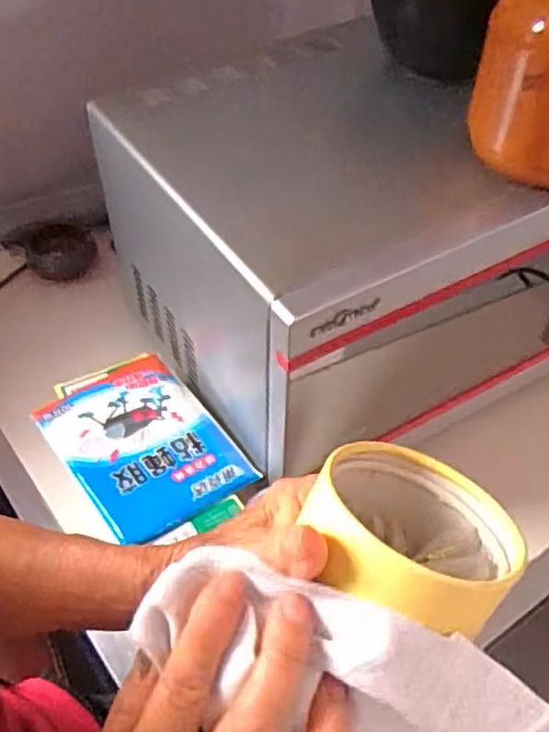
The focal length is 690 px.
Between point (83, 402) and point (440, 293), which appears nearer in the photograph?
point (440, 293)

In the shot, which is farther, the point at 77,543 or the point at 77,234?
the point at 77,234

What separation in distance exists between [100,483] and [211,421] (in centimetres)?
12.4

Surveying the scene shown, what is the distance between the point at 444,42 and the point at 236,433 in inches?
16.15

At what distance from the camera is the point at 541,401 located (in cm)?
86.8

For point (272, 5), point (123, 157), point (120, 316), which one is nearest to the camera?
point (123, 157)

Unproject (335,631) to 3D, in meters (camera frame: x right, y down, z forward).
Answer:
(0.022, 0.101, 0.256)

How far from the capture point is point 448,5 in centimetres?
64.8

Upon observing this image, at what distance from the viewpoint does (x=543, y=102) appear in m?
0.521

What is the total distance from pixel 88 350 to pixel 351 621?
733mm

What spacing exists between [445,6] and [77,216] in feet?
1.729

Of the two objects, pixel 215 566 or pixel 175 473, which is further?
pixel 175 473

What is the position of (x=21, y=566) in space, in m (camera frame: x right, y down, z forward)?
(-0.131, 0.104, 0.344)

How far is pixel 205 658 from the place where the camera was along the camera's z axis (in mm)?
246

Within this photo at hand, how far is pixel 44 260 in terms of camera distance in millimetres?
947

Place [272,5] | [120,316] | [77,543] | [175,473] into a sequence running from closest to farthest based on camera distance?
[77,543], [175,473], [120,316], [272,5]

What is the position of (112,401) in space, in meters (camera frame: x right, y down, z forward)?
(-0.167, 0.038, 0.701)

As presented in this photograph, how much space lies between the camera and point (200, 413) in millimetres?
692

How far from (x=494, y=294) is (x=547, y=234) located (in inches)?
12.25

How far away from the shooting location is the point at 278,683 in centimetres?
23.7

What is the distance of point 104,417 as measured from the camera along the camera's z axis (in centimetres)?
68.8

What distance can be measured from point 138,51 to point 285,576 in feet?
3.867

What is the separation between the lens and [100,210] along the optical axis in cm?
95.3
